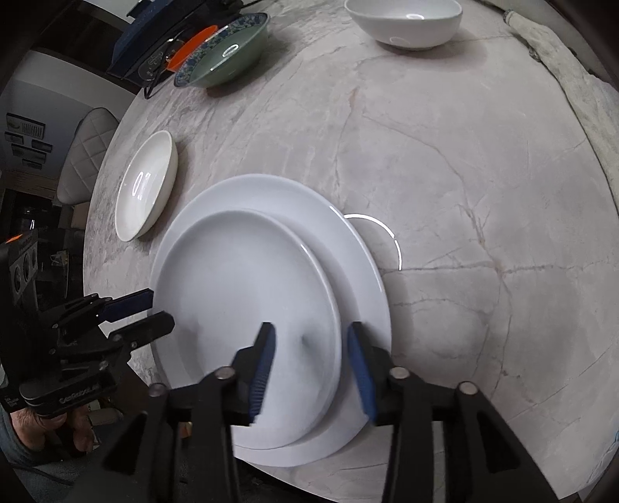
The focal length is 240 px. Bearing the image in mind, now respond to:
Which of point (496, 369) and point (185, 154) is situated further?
point (185, 154)

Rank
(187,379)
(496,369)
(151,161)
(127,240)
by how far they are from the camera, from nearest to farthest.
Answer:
(496,369), (187,379), (127,240), (151,161)

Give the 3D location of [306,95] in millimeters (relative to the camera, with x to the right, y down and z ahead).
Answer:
(-4, -155, 174)

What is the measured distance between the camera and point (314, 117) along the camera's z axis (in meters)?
0.168

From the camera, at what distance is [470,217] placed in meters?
0.119

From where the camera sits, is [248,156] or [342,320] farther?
[248,156]

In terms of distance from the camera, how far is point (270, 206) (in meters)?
0.147

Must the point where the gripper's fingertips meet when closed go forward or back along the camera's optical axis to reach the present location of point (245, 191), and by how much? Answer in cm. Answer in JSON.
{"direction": "forward", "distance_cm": 2.6}

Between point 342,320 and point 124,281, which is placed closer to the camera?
point 342,320

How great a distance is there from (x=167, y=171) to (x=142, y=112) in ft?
1.267

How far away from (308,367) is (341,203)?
109 millimetres

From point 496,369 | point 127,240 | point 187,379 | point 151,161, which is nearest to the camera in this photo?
point 496,369

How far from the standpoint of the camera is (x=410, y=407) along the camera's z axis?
0.061 metres

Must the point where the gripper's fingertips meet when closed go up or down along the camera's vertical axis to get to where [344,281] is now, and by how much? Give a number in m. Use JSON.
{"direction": "up", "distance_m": 0.029}

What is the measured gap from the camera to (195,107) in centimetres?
24.6

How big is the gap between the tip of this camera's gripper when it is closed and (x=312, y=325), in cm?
1.2

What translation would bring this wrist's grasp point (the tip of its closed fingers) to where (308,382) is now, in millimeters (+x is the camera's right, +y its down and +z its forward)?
(-2, 38, 12)

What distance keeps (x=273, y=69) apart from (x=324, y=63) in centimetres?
6.5

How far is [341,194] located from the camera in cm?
15.3

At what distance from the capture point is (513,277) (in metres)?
0.105

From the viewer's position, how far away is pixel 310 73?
17.6 cm

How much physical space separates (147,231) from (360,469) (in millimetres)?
337

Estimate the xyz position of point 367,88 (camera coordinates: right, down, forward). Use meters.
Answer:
(0.047, -0.149, 0.152)

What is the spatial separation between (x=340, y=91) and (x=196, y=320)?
235mm

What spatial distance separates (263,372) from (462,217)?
0.139m

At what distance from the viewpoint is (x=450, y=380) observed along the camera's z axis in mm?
115

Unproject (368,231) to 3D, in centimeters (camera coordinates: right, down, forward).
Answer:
(3.6, -2.2, 14.4)
